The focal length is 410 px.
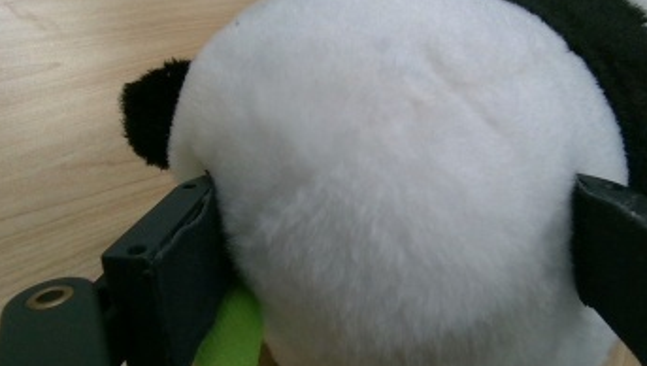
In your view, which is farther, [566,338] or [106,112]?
[106,112]

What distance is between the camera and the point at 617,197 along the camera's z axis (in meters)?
0.075

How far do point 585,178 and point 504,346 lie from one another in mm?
41

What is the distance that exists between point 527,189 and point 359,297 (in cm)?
4.1

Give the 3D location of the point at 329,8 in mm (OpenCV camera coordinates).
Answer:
(1, -40, 94)

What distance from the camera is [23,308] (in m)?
0.063

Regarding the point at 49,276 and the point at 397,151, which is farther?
the point at 49,276

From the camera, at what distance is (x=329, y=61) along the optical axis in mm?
88

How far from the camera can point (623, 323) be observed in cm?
7.0

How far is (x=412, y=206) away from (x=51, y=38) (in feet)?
0.674

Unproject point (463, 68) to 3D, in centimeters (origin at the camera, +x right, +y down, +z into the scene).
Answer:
(3.0, -2.5, 8.7)

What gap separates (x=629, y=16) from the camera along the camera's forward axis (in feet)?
0.314

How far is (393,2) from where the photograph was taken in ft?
0.303

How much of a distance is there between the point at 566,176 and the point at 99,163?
164mm

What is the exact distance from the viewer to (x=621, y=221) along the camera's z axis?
0.070 metres

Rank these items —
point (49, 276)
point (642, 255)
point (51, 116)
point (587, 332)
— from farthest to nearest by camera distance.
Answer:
point (51, 116) → point (49, 276) → point (587, 332) → point (642, 255)

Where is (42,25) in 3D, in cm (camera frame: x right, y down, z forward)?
(-13.5, -7.6, 20.7)

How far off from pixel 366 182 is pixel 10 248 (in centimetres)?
12.6

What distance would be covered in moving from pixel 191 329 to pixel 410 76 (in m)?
0.066

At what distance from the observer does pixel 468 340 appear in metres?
0.076

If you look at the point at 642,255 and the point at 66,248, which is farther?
the point at 66,248

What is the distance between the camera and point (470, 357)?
7.6cm

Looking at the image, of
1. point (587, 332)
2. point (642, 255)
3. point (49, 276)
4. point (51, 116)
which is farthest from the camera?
point (51, 116)
